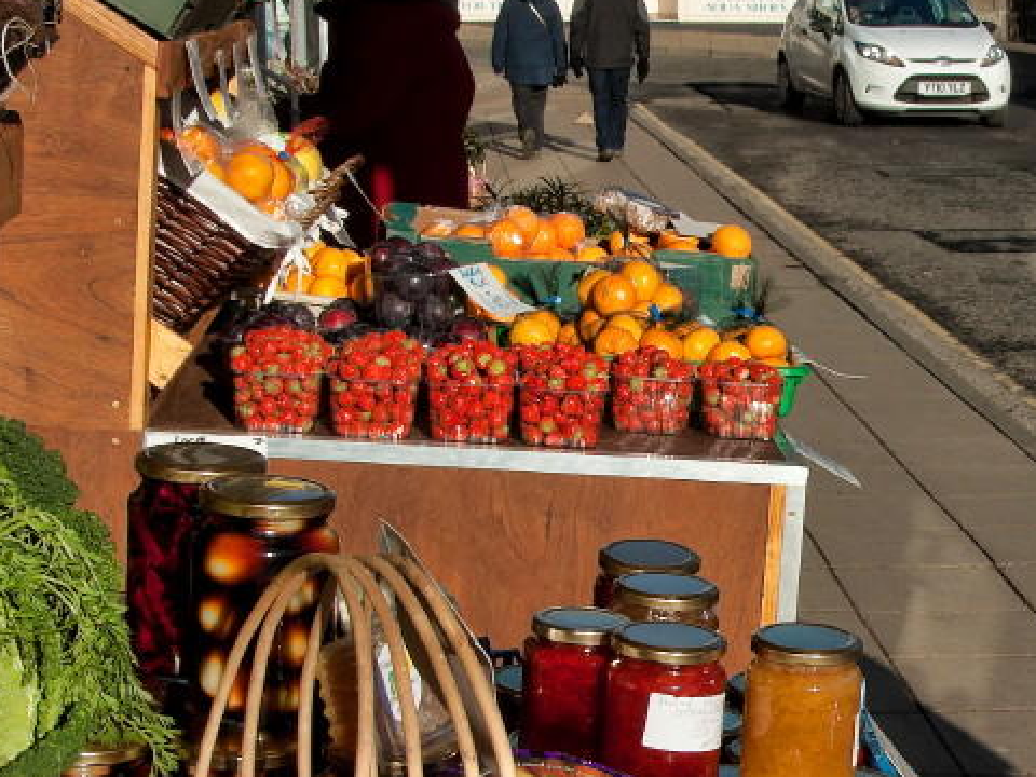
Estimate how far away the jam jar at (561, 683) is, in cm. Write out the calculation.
Endpoints: (572, 607), (551, 754)
True size ≈ 24.6 cm
Apparent size = √((572 - 551)² + (754 - 607)²) = 148 px
Focal length ≈ 2110 px
Depth = focal length × true size / apparent size = 2110 × 24.6 / 148 = 350.7 cm
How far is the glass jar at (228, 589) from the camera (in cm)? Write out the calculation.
Endpoints: (236, 477), (201, 712)
True size ≈ 38.6 cm
Apparent size = √((236 - 201)² + (712 - 477)²) = 238 px
Depth = focal length × true size / apparent size = 2110 × 38.6 / 238 = 342.2 cm
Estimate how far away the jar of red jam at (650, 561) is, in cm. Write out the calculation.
Endpoints: (592, 591), (696, 551)
True size ≈ 20.3 cm
Apparent size = √((696 - 592)² + (591 - 551)²) = 111 px
Depth = focal length × true size / apparent size = 2110 × 20.3 / 111 = 385.9 cm
